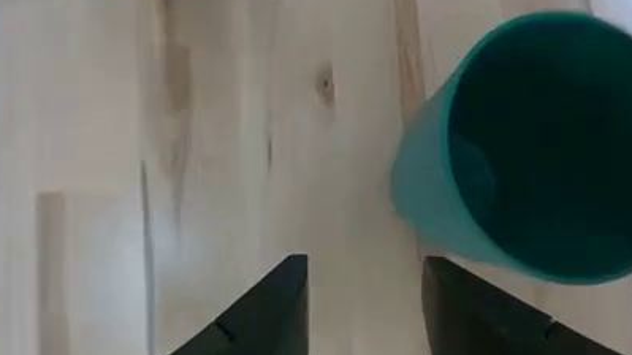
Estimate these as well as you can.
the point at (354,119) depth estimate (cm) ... 24.5
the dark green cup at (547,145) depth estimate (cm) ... 20.2
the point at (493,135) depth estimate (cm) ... 23.0
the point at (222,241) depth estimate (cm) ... 23.0
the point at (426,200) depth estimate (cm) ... 16.4
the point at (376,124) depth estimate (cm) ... 24.5
